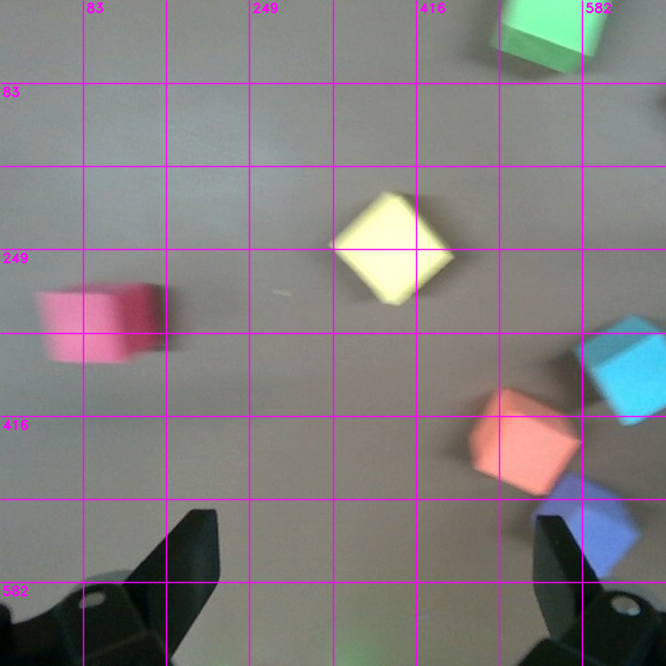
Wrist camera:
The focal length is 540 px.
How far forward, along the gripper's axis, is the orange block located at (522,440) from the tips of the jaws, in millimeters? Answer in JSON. {"estimate_mm": 283}
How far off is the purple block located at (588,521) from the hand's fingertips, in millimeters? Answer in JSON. {"estimate_mm": 360}
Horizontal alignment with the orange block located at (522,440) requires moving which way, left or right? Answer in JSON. {"estimate": "right"}
